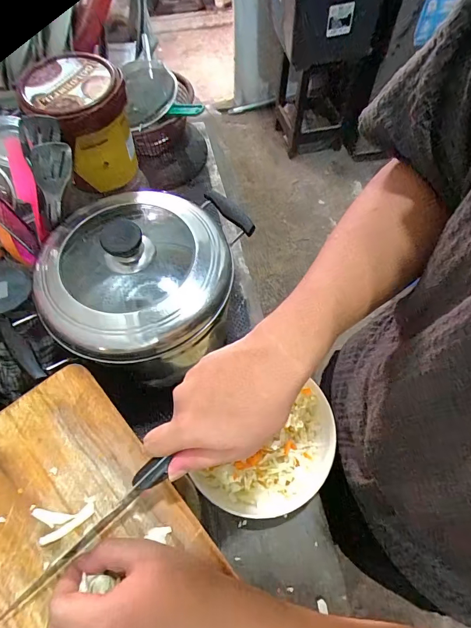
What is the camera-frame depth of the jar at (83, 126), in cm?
50.2
